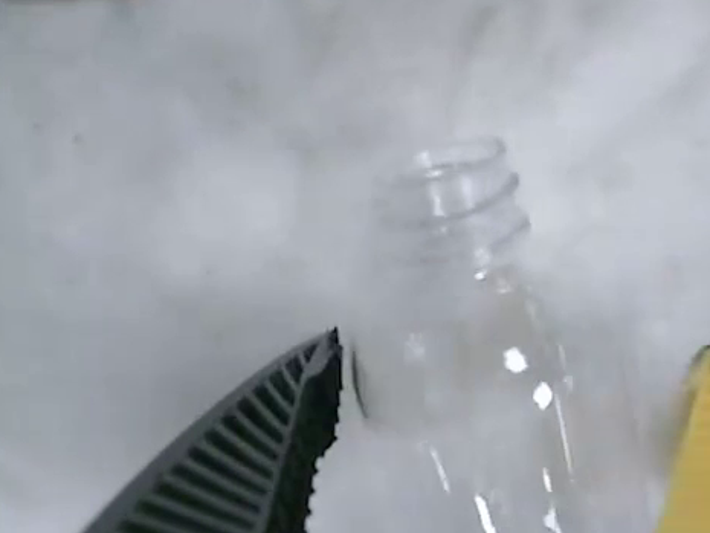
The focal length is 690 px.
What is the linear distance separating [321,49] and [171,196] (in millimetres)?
40

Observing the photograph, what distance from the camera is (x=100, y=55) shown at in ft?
0.413

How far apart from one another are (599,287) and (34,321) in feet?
0.375

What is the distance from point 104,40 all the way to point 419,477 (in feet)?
0.341

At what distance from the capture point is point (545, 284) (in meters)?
0.132

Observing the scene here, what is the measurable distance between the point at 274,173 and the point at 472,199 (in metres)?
0.038

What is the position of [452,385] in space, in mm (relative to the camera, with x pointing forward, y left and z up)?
(135, -19, -23)

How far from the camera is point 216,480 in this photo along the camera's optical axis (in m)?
0.096

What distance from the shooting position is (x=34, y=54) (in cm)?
12.7

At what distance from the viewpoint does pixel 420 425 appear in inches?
5.47

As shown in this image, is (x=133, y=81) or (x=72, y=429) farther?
(x=72, y=429)

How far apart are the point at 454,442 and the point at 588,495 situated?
3.1 cm

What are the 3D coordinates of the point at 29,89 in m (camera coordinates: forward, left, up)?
(0.129, 0.059, 0.032)

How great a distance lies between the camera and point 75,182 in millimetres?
135

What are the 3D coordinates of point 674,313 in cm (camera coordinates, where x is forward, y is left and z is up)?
(13.5, -6.4, -0.9)

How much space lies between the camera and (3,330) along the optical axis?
0.147 m

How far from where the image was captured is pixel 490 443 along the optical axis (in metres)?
0.140

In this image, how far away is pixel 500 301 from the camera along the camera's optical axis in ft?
0.423

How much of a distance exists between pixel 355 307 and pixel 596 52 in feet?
0.212
